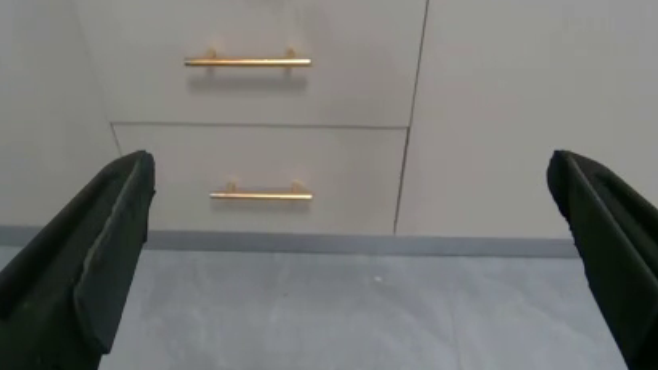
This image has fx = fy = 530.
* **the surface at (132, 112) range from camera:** 68.6 cm
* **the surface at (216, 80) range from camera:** 64.6 cm
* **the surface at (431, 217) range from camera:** 80.2 cm
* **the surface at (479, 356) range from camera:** 80.0 cm
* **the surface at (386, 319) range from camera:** 84.5 cm
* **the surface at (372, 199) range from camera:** 78.0 cm
